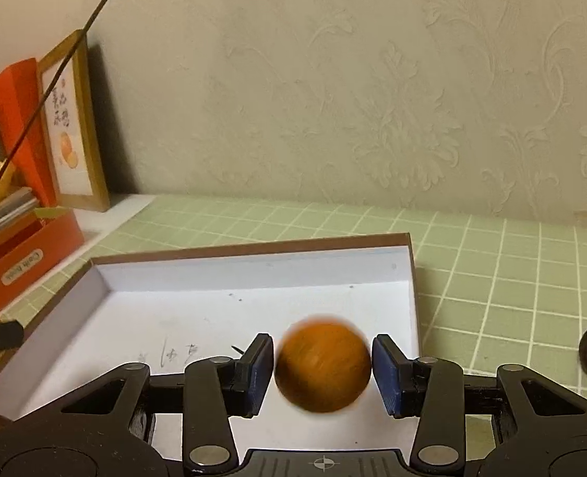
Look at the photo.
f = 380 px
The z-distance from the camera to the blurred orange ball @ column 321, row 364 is 12.1 centimeters.
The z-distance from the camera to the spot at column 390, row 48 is 36.5 centimeters.
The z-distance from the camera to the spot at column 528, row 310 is 24.7 centimeters.
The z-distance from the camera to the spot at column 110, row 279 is 38.9 centimeters.
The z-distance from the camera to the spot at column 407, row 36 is 34.8 centimeters.
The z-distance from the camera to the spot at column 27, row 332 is 28.5 centimeters.
